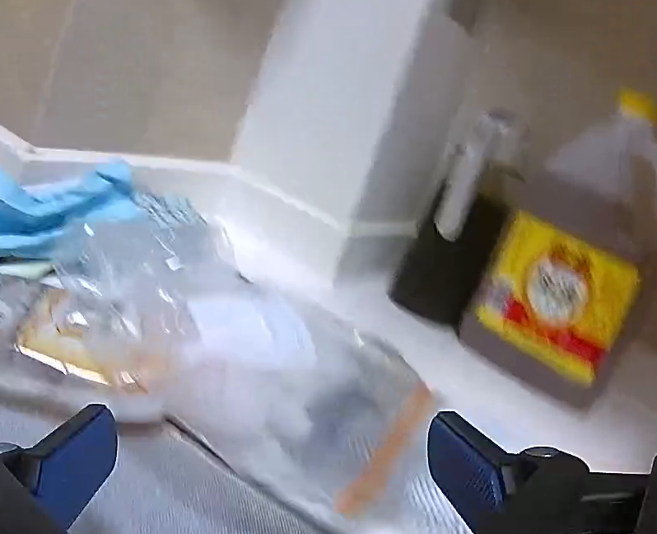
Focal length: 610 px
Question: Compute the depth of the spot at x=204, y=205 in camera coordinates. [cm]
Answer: 57.7 centimeters.

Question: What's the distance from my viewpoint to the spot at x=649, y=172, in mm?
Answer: 453 millimeters.

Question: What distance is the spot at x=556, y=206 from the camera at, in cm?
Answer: 47.9 centimeters.

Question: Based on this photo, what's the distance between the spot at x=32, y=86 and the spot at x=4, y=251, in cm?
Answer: 17.0 centimeters.

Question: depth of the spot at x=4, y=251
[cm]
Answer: 31.6 centimeters.

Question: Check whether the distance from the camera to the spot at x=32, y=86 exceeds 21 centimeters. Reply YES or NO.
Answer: YES.

